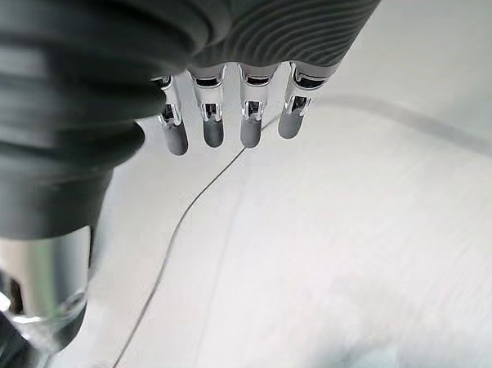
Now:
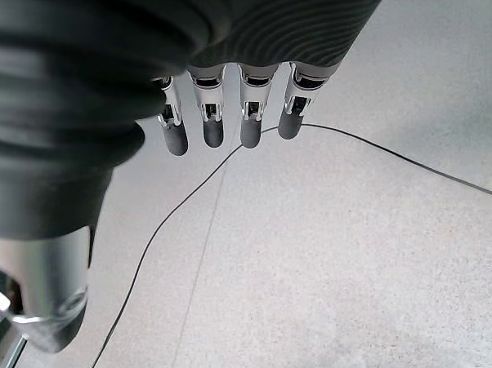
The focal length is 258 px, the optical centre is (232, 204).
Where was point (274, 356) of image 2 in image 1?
[296, 342]
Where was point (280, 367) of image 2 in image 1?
[302, 353]
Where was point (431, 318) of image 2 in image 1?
[462, 310]
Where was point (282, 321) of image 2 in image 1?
[304, 308]
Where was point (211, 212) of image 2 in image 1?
[234, 201]
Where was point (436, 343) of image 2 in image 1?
[467, 335]
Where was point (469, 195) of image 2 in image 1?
out of view
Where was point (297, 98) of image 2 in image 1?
on the gripper
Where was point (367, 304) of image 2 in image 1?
[394, 294]
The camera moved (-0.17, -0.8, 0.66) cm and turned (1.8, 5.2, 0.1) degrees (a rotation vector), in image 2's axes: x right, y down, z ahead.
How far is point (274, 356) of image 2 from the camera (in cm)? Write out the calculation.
In image 1: (296, 342)
Lens distortion: small
Without the rotation = (296, 342) rotated by (-1.8, -5.2, -0.1) degrees = (273, 350)
Shift in y = 350 - 356 = -6 px, too small to triangulate
Depth by eye: about 50.5 cm
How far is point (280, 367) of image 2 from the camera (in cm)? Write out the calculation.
In image 1: (302, 353)
Lens distortion: small
Without the rotation = (302, 353) rotated by (-1.8, -5.2, -0.1) degrees = (279, 361)
Shift in y = 361 - 367 = -6 px, too small to triangulate
Depth by eye: about 48.9 cm
